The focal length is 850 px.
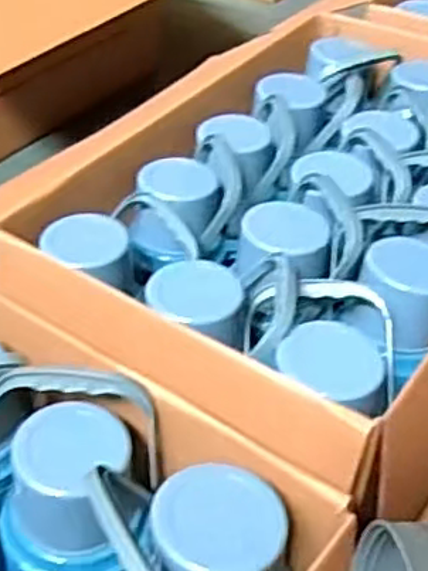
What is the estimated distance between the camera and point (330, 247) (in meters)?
0.86

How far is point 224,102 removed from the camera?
109.8 centimetres

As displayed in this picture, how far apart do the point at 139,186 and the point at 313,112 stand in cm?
27.6

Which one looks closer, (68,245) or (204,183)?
(68,245)

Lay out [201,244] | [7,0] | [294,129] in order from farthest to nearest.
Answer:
1. [7,0]
2. [294,129]
3. [201,244]

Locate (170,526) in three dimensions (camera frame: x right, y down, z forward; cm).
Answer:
(-2.9, 16.0, 56.7)

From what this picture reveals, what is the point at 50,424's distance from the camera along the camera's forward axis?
2.070 feet

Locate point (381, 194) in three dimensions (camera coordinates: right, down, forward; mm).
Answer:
(183, -100, 951)

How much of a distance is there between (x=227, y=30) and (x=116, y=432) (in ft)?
4.67

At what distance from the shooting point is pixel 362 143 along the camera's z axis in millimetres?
983

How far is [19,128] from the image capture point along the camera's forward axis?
1585 mm

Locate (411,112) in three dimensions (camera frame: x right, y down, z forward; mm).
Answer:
(238, -211, 1052)

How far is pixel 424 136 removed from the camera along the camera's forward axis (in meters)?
0.99

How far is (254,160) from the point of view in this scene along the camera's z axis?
0.99 metres

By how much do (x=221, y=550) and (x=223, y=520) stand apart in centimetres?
1.9

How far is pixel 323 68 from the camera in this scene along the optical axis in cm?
112.0

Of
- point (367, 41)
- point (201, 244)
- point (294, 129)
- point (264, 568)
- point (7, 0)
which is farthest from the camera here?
point (7, 0)

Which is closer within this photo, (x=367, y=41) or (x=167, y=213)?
(x=167, y=213)

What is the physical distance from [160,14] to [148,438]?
1.32 m

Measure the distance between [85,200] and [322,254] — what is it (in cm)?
27.8

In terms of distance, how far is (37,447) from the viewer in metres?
0.63

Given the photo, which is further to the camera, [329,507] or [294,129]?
[294,129]

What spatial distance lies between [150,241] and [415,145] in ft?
1.10
